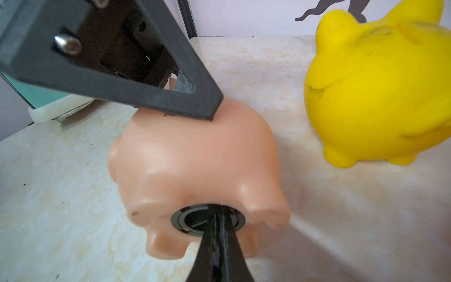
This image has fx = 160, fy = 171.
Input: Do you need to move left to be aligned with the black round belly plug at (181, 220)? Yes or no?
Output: Yes
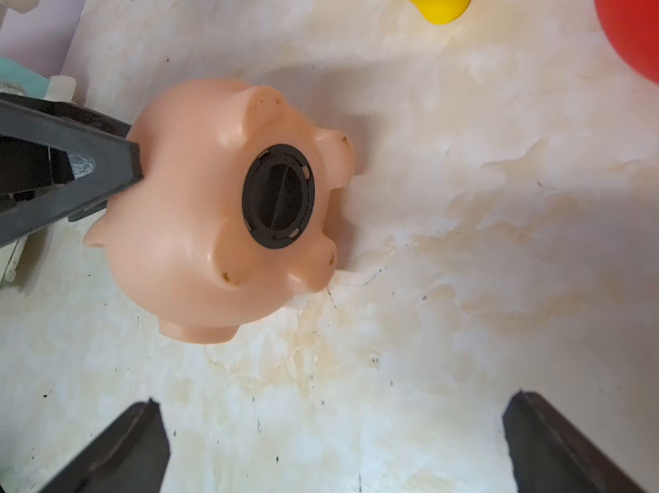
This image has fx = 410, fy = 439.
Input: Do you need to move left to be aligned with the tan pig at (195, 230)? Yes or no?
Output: Yes
